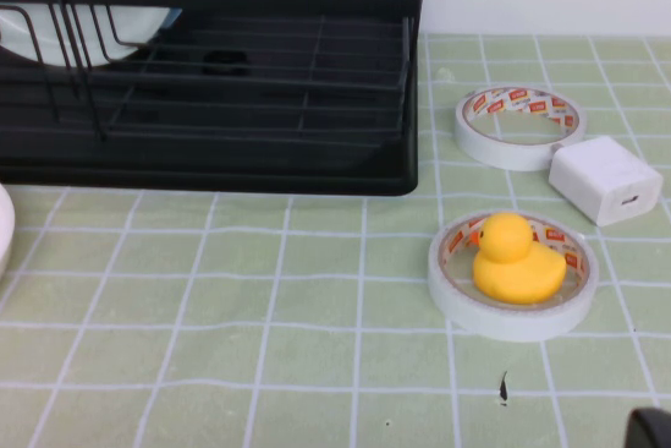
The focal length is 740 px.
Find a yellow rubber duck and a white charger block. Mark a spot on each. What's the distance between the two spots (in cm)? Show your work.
Yellow rubber duck: pixel (517, 258), depth ≈ 40.7 cm
White charger block: pixel (605, 179), depth ≈ 45.7 cm
Difference in the image plane ≈ 8.0 cm
Depth difference = 45.7 - 40.7 = 5.0 cm
Distance = sqrt(difference in the image plane^2 + depth difference^2) = sqrt(8.0^2 + 5.0^2) = 9.4 cm
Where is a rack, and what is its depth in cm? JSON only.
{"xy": [215, 87], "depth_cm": 52.8}
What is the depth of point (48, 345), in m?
0.386
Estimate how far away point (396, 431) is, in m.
0.350
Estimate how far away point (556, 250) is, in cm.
43.0
